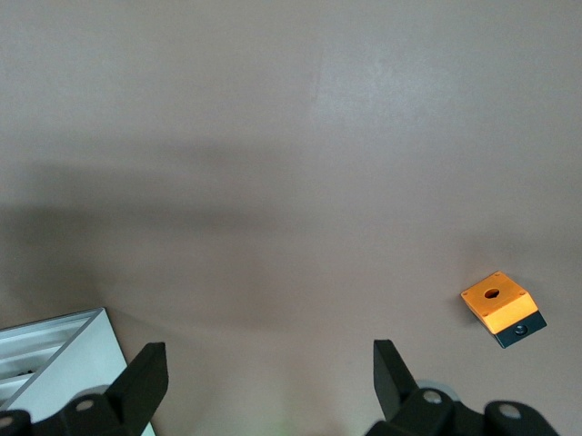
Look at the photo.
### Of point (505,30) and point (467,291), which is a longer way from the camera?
Point (467,291).

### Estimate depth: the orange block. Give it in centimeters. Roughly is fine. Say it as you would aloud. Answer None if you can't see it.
Forty-nine centimetres.

